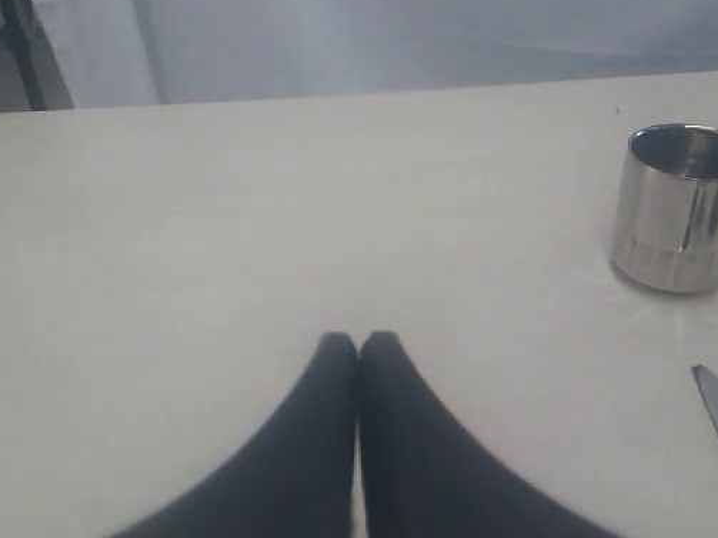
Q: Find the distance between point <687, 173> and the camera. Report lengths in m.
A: About 0.423 meters.
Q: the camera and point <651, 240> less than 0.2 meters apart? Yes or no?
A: No.
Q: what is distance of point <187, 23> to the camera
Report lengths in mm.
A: 830 millimeters.
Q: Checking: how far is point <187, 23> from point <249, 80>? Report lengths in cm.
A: Approximately 9.9 centimeters.
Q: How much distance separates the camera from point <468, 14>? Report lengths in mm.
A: Looks like 821 millimeters.
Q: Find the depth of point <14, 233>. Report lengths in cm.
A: Its depth is about 51.6 centimeters.
